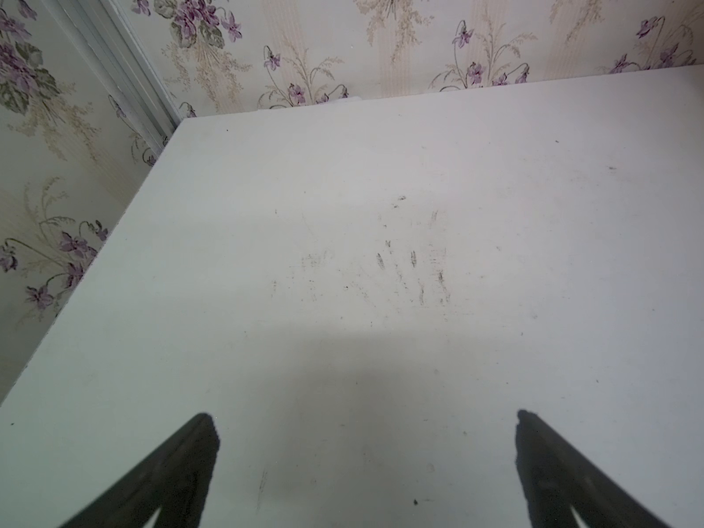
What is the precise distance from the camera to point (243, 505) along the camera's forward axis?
0.154m

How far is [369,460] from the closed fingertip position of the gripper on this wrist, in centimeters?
7.5

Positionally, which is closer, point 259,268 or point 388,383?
point 388,383

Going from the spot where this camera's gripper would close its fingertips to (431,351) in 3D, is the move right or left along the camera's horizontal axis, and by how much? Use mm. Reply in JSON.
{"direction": "right", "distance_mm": 43}

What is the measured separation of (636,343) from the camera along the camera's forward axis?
0.532 ft

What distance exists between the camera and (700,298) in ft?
0.556

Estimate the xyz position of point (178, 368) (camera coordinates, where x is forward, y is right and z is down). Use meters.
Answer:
(0.203, -0.112, 0.064)

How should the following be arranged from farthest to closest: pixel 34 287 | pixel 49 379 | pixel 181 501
pixel 34 287 > pixel 49 379 > pixel 181 501

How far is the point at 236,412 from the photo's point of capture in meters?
0.180

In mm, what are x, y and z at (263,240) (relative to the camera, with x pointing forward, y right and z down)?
(256, -74, -19)

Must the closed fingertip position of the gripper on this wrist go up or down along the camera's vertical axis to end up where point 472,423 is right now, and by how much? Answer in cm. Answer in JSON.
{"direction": "down", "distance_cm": 3.1}

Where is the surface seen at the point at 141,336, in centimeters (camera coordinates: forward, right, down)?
(22.2, -14.8, 4.8)

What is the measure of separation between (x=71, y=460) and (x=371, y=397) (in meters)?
0.174

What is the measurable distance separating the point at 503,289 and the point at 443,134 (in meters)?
0.180

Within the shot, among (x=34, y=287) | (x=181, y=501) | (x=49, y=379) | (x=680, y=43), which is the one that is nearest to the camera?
(x=181, y=501)

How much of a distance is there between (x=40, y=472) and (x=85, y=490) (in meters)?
0.034

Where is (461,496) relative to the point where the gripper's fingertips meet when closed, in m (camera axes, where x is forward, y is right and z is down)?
(0.044, 0.046, 0.055)

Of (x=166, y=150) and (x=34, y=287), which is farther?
(x=166, y=150)

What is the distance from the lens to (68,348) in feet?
0.743

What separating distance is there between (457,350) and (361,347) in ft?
0.196

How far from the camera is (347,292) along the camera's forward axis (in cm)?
21.4

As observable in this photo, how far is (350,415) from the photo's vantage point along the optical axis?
0.553ft

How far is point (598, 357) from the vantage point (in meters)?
0.162

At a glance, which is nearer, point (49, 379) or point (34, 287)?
point (49, 379)

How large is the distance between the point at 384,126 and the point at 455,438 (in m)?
0.289

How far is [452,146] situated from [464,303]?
0.549 ft

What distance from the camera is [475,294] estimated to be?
0.197 m
